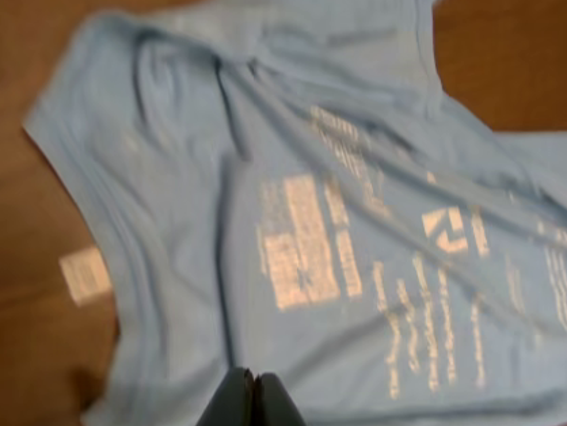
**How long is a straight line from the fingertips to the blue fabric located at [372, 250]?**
Estimated at 254 mm.

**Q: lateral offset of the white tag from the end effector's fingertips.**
Maybe 99 mm left.

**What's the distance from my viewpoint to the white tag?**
Close to 254 mm.

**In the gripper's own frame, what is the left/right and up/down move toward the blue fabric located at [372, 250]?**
The gripper should go 88 mm right and 85 mm down.

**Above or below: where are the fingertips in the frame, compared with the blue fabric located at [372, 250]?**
The fingertips appear below the blue fabric located at [372, 250] in the frame.

